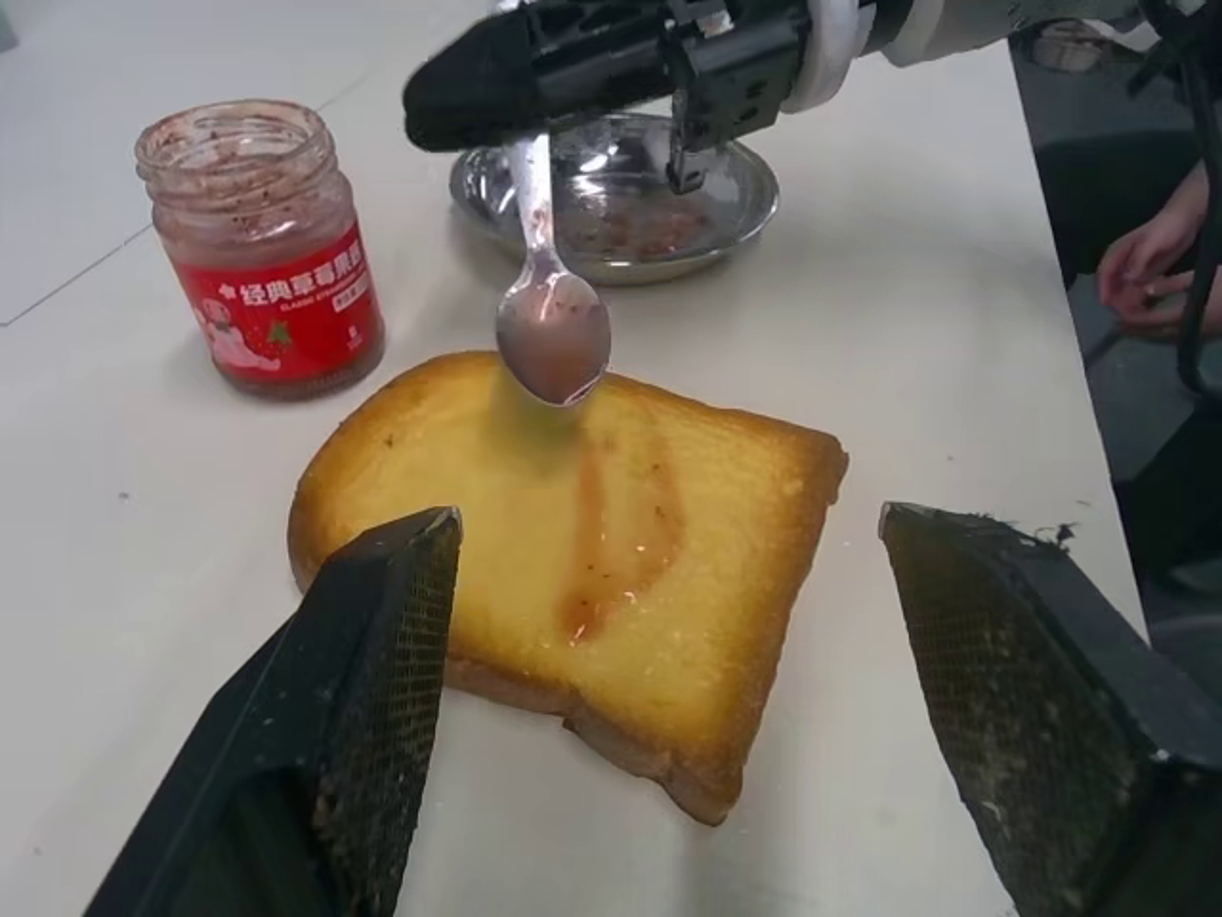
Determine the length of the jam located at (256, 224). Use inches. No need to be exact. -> 4 in
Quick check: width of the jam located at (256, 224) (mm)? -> 53 mm
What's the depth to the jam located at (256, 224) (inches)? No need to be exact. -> 8 in
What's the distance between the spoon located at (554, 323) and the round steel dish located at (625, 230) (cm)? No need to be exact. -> 16 cm
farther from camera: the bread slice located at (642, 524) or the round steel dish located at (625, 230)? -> the round steel dish
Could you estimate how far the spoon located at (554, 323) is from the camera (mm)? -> 183 mm
